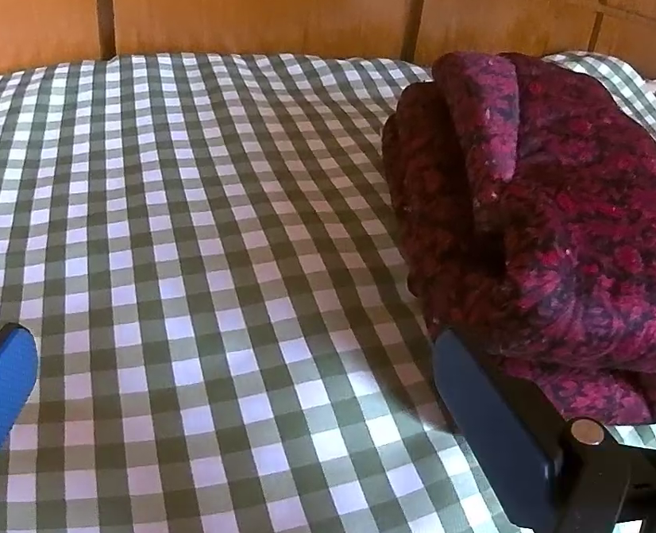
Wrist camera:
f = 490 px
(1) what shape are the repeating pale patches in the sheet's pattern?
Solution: They're roughly square.
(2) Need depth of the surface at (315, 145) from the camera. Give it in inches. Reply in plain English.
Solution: Close to 15.9 inches.
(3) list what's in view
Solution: folded floral cloth, checked cover, wood panels, gripper fingers
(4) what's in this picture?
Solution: A dark red floral-patterned folded cloth sits on a green and white checked cover, with wood panels behind and gripper fingers at the edges.
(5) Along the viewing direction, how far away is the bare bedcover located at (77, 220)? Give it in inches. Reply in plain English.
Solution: 11.8 inches or so.
